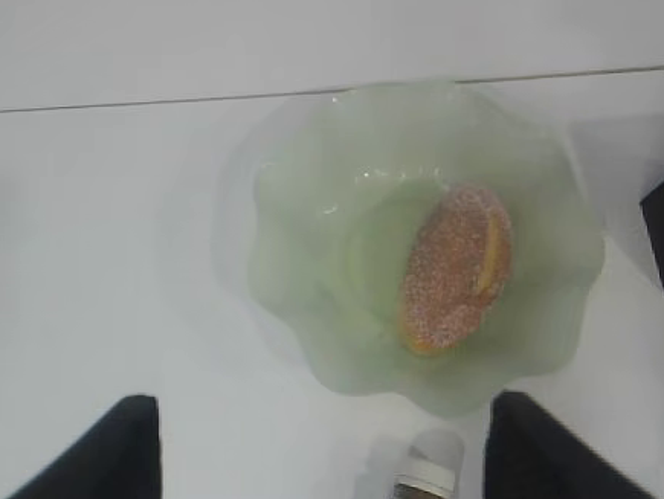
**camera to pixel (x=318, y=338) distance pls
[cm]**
Estimated at 45.5 cm.

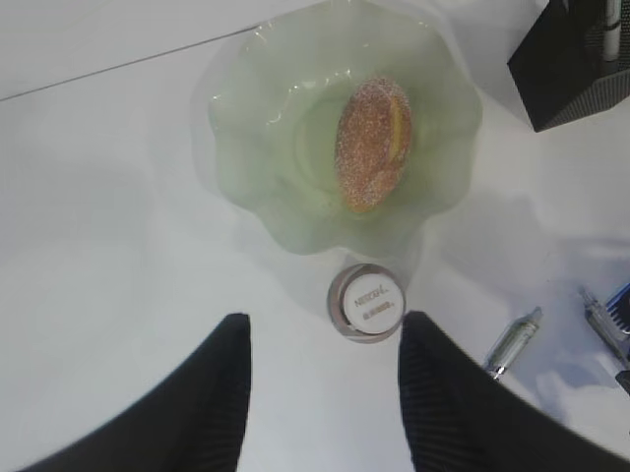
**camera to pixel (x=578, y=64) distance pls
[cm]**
Estimated at 34.2 cm.

